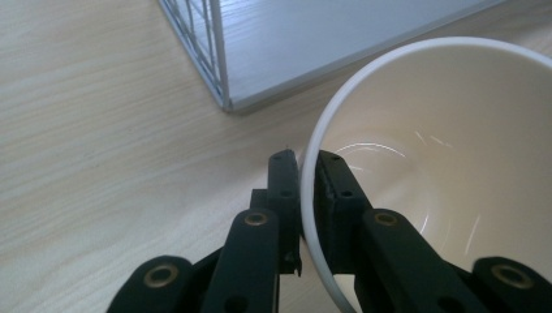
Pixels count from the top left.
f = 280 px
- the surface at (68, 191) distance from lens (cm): 16.8
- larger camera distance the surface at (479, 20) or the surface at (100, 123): surface at (479, 20)
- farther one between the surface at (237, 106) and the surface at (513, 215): surface at (237, 106)
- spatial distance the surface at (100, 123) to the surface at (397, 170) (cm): 19.6
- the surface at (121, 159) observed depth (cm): 17.9
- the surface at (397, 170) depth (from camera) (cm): 17.6
